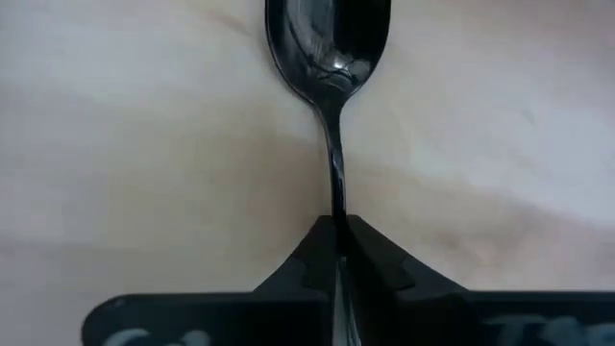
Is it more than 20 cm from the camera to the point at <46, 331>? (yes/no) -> no
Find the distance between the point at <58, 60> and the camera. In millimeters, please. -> around 82 mm
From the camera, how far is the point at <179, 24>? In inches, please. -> around 3.5 in
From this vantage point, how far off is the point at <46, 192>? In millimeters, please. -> around 86 mm
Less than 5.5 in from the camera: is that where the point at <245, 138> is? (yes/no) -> yes
